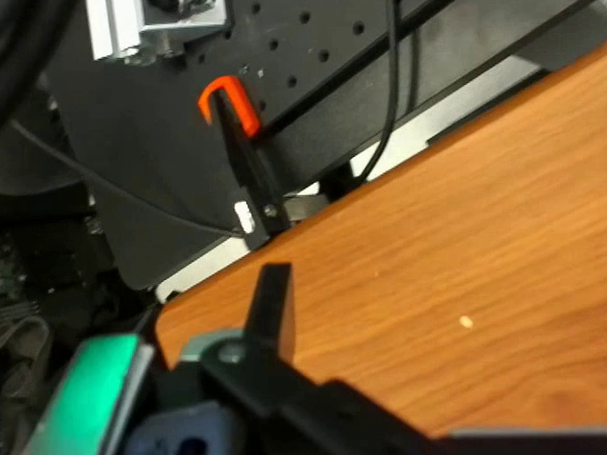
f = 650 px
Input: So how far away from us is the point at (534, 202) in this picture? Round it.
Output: 27 centimetres.
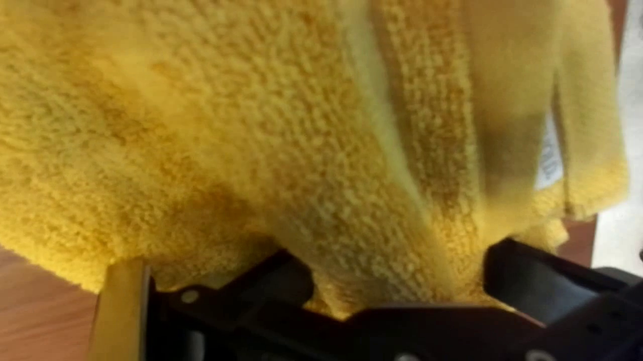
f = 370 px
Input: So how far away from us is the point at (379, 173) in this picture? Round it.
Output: 11 centimetres.
